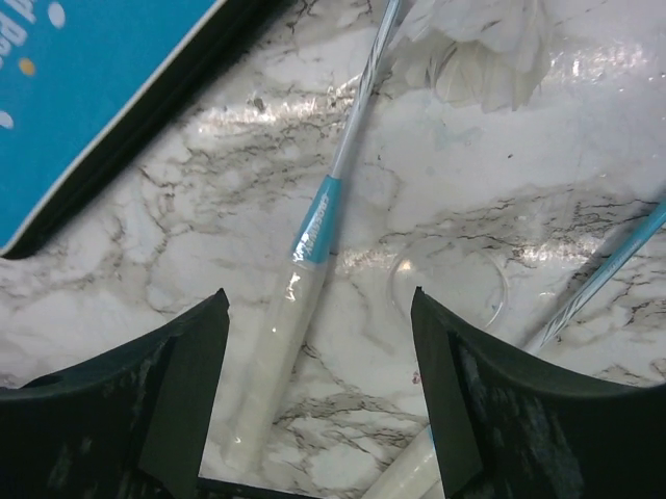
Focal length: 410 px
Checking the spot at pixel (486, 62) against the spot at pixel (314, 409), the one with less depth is the spot at pixel (486, 62).
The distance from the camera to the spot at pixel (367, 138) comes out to 8.4 inches.
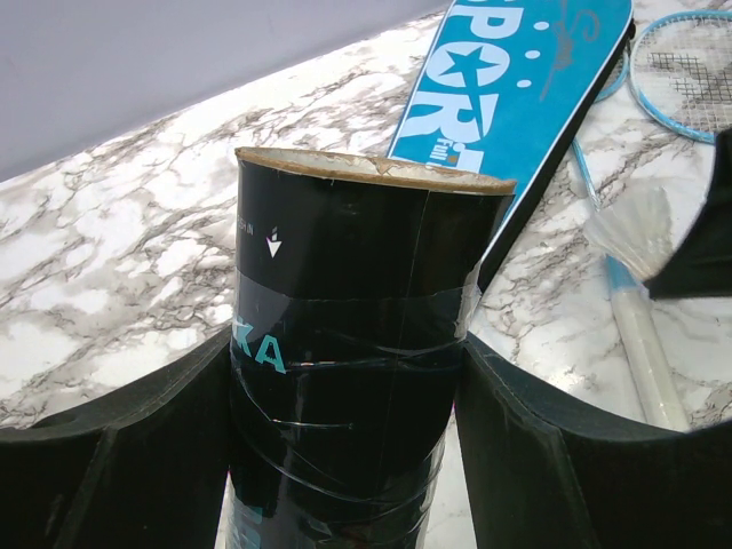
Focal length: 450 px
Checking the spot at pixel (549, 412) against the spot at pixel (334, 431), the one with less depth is the spot at pixel (549, 412).
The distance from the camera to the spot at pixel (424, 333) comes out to 4.1 inches.
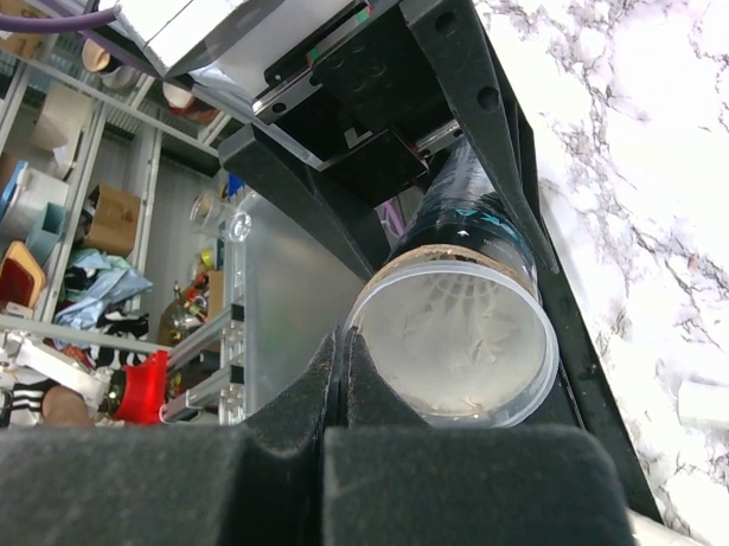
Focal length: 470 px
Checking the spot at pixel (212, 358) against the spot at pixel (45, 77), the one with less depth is the spot at pixel (212, 358).
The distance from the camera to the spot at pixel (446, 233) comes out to 6.7 inches.
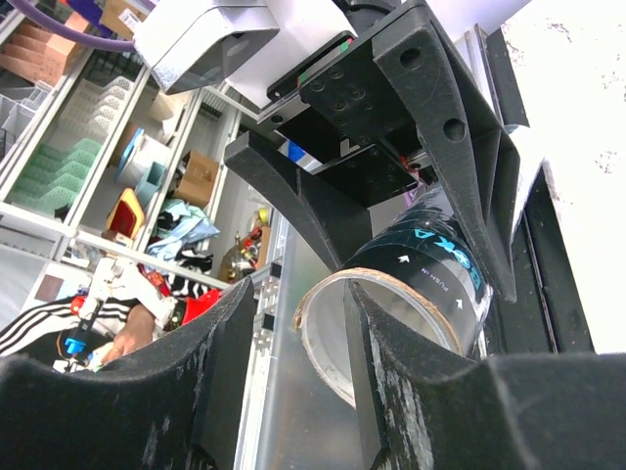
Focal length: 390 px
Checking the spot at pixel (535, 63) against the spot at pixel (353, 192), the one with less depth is the spot at pixel (353, 192).
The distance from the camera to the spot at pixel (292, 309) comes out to 29.3 inches.
